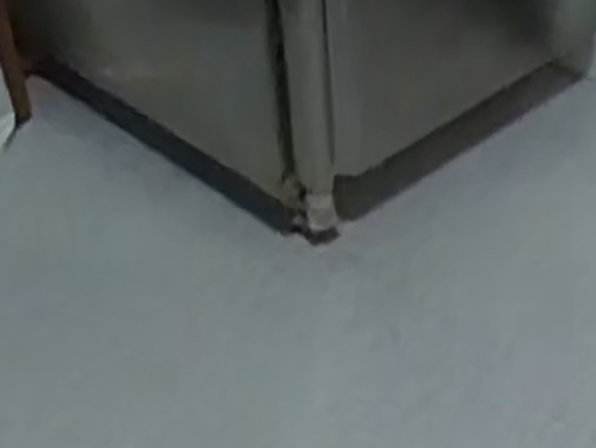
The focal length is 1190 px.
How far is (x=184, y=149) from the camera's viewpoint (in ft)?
5.487

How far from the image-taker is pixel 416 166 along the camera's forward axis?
65.39 inches

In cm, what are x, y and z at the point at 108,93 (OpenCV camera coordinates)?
(-26.0, -18.0, 169.7)

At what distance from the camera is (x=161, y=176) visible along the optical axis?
167.5cm

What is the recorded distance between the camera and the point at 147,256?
164.0cm

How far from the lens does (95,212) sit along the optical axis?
5.520ft

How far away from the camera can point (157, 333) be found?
158.0cm

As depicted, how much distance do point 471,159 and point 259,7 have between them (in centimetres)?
35.8

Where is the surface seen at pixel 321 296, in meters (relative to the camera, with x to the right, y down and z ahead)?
(0.032, 0.095, 1.546)

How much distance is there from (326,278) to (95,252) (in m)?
0.329

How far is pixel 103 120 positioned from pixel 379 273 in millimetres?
459

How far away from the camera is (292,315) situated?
154.2cm

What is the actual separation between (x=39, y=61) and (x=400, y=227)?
56.1 centimetres

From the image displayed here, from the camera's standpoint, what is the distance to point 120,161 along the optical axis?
1.697m

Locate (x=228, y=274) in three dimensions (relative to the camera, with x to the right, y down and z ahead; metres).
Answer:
(-0.089, 0.067, 1.572)

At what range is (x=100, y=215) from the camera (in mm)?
1675

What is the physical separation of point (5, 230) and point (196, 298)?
319mm
